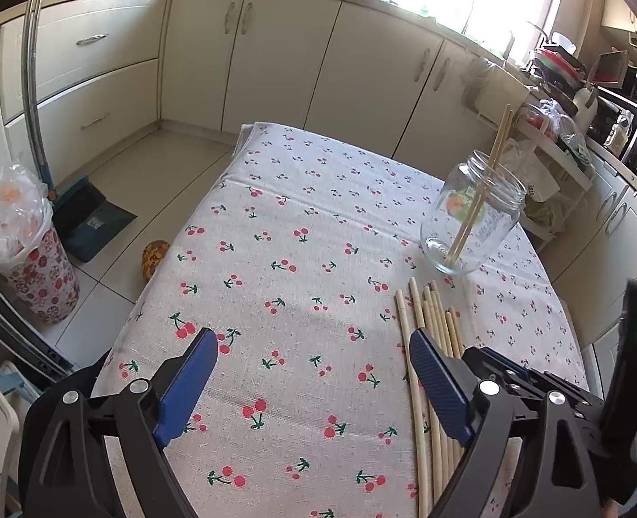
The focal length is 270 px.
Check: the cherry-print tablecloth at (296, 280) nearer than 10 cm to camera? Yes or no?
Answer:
no
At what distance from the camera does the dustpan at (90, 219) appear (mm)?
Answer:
approx. 588 mm
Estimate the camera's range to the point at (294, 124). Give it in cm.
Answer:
approx. 100.0 cm
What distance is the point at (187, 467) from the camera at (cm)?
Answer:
approx. 9.5 cm
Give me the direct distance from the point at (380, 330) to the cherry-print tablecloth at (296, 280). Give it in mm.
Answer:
approx. 74 mm
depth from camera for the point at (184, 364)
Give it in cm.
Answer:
approx. 8.1 cm
